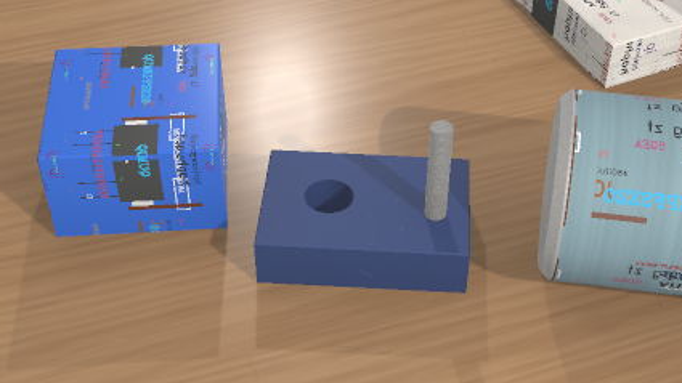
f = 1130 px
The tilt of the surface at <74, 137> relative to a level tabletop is 0 deg.
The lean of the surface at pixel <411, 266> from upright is 0 deg.
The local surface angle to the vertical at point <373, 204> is 90 deg.
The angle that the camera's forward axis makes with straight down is 48 deg.
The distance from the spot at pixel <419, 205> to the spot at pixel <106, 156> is 123 millimetres.
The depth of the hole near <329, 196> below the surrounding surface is 16 millimetres.
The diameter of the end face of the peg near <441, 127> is 9 millimetres.
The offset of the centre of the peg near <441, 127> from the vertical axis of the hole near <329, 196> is 43 millimetres.
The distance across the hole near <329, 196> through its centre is 20 millimetres.
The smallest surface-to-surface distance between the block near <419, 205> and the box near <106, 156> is 16 millimetres.
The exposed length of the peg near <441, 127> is 43 millimetres.
